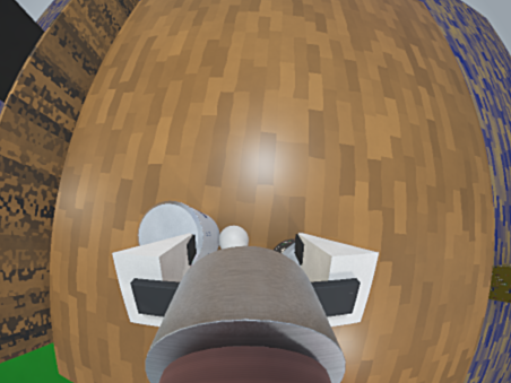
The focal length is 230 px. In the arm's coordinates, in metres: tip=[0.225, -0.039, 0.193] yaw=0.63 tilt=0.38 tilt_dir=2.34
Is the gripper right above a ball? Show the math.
Ball: at (233, 237)
Spot straight below the gripper: (251, 241)
Offset right in the picture: about -0.022 m
Offset up in the picture: about 0.006 m
Picture right, in the arm's axes = (cos(yaw), sin(yaw)) = (cos(0.63), sin(0.63)) = (0.808, 0.589)
Picture up, in the arm's axes = (-sin(yaw), cos(yaw)) = (-0.589, 0.808)
Move = offset right * picture right + offset up * picture up = -0.022 * (0.808, 0.589) + 0.006 * (-0.589, 0.808) = (-0.021, -0.008) m
Goal = tip + move = (0.225, -0.039) + (-0.021, -0.008) = (0.204, -0.047) m
Distance to move = sqrt((-0.021)^2 + (-0.008)^2) = 0.022 m
Lined up (within 0.02 m)? 0.022 >= 0.02, so no
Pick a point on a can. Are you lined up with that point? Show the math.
Can: at (178, 224)
Spot straight below the gripper: (251, 241)
Offset right in the picture: about -0.070 m
Offset up in the picture: about 0.018 m
Picture right, in the arm's axes = (cos(yaw), sin(yaw)) = (cos(0.63), sin(0.63)) = (0.808, 0.589)
Picture up, in the arm's axes = (-sin(yaw), cos(yaw)) = (-0.589, 0.808)
Move = offset right * picture right + offset up * picture up = -0.070 * (0.808, 0.589) + 0.018 * (-0.589, 0.808) = (-0.067, -0.027) m
Goal = tip + move = (0.225, -0.039) + (-0.067, -0.027) = (0.158, -0.066) m
Distance to move = sqrt((-0.067)^2 + (-0.027)^2) = 0.072 m
Lined up (within 0.02 m)? 0.072 >= 0.02, so no
